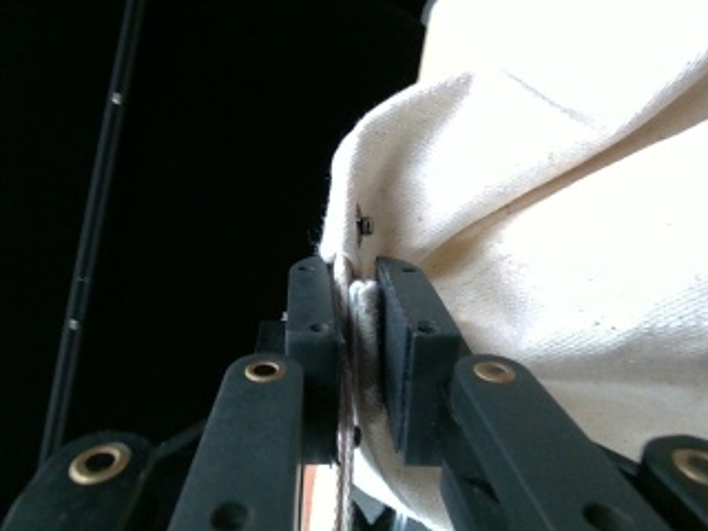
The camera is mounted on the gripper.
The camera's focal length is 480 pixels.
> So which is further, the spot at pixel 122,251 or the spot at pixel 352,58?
spot at pixel 352,58
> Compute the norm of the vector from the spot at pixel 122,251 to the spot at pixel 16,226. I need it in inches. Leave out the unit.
9.0
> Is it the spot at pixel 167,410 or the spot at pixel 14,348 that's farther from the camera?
spot at pixel 167,410
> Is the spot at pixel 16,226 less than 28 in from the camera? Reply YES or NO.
NO.
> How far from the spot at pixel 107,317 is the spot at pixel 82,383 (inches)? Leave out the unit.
6.5
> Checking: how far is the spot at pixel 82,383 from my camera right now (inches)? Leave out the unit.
42.5
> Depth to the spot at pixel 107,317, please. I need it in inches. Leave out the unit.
43.4
